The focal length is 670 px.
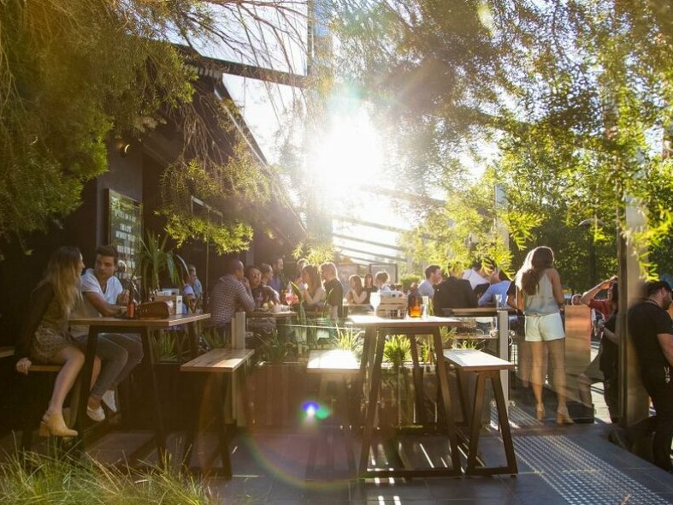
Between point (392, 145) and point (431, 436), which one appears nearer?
point (392, 145)

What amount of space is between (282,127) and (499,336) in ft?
9.18

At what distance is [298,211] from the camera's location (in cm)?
426

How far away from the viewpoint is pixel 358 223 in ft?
12.7

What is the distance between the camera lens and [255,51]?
3.74 m

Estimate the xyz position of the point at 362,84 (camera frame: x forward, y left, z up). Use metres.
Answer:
(2.84, -0.11, 0.71)

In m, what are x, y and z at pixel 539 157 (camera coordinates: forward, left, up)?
(2.23, -0.67, 0.32)

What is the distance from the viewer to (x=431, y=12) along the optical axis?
249 cm

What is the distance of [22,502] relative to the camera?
97.4 inches

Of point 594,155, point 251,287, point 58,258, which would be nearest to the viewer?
point 594,155

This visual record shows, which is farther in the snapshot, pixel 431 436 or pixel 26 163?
pixel 431 436

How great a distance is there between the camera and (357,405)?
4885 mm

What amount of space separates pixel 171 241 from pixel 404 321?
698cm

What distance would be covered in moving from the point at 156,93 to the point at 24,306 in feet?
8.56

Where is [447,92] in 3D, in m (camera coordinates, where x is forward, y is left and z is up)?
(2.58, -0.43, 0.61)

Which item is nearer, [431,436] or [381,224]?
[381,224]

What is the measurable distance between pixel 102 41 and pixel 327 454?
2938 millimetres

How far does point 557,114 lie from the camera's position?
2080mm

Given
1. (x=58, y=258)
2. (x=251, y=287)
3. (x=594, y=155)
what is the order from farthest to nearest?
(x=251, y=287) → (x=58, y=258) → (x=594, y=155)

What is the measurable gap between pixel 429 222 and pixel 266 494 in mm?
1762

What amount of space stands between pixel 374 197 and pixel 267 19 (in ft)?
3.71

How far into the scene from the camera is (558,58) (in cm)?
219

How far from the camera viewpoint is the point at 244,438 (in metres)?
5.05
